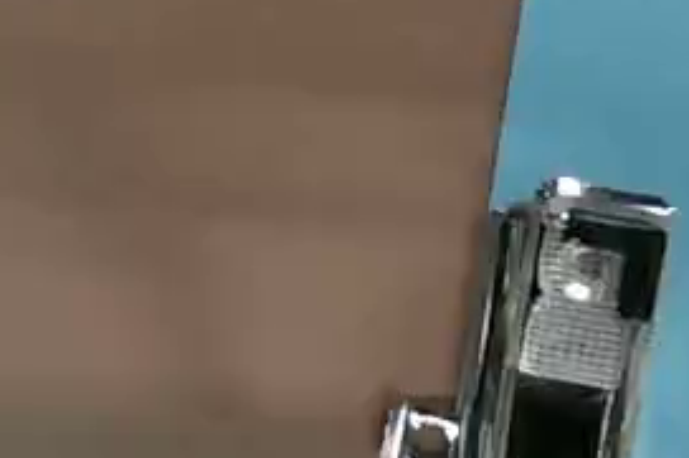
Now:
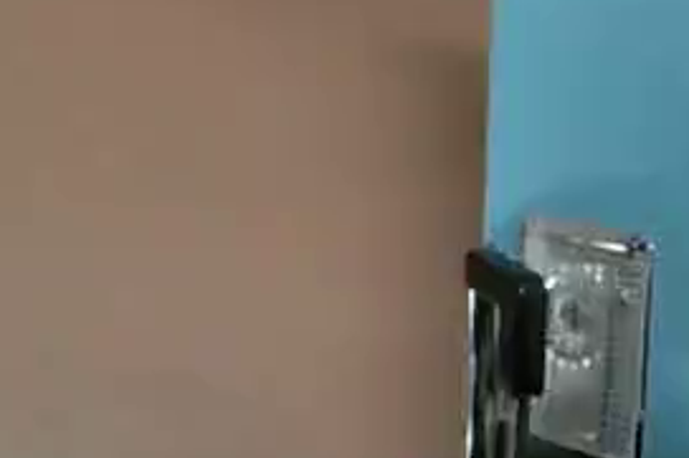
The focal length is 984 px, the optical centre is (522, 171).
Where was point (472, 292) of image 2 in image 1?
moved
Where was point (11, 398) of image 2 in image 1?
out of view
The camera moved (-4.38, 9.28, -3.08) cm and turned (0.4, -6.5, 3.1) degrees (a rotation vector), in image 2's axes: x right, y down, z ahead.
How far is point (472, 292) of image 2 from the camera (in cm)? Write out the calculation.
In image 1: it moved, so can't triangulate
Estimated depth ≈ 14.8 cm
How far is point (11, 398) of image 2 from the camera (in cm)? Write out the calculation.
In image 1: out of view, so can't triangulate
Estimated depth ≈ 23.4 cm
